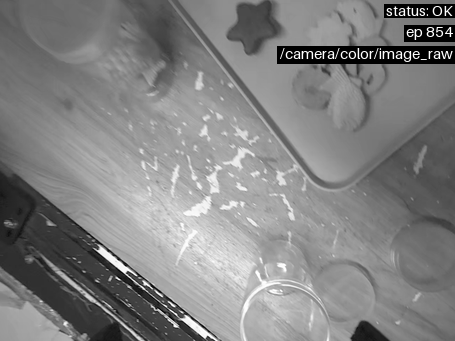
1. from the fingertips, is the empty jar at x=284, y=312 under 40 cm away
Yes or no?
Yes.
